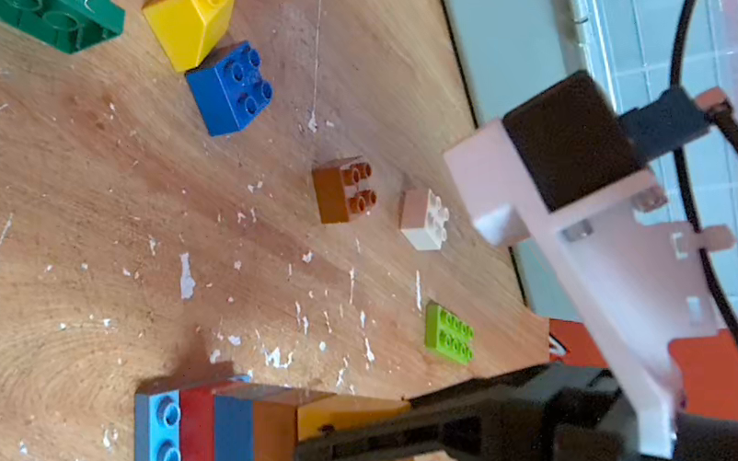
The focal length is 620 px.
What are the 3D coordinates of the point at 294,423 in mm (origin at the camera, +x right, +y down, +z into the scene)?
(-28, 64, 224)

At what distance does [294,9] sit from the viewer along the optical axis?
365 mm

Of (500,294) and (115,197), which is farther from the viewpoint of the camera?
(500,294)

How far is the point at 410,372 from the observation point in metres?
0.473

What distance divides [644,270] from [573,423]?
4.3cm

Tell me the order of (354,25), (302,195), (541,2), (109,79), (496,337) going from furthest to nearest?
1. (496,337)
2. (541,2)
3. (354,25)
4. (302,195)
5. (109,79)

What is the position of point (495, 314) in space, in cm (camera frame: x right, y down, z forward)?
(11.1, 7.2, 64.6)

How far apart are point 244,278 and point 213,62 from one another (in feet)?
0.334

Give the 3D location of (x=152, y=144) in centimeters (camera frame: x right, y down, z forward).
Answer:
(-9.4, -3.5, 25.5)

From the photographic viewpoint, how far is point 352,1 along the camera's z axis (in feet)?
1.415

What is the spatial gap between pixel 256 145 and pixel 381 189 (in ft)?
0.477

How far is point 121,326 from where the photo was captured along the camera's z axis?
0.235 metres

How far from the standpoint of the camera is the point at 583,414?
7.57 inches

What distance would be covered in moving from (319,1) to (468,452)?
0.283m

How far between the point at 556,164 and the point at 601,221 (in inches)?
0.73

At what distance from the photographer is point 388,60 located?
477mm

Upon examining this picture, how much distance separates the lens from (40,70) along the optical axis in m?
0.204

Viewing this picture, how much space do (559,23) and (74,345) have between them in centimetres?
45.8

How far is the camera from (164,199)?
25.9 centimetres

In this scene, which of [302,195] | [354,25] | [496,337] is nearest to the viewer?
[302,195]

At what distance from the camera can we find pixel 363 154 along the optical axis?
43.1 cm

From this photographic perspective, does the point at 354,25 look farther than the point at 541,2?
No
